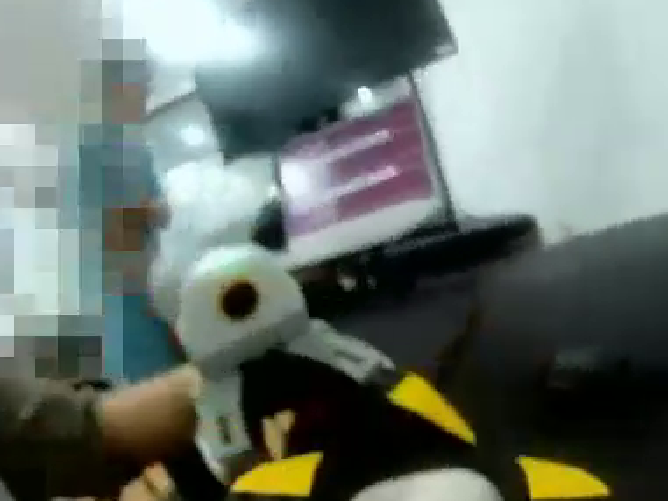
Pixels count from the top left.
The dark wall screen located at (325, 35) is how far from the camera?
around 66.2 cm
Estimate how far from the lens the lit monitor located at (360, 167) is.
around 74.6 cm
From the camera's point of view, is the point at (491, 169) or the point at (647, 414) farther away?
the point at (491, 169)
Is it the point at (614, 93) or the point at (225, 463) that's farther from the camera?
the point at (614, 93)
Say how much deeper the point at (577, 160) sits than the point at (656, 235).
around 42.5 cm
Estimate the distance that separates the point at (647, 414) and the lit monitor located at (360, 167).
around 68.2 cm
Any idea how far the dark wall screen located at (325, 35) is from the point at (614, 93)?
around 64.0 cm
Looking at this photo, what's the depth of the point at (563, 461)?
around 12.2 cm
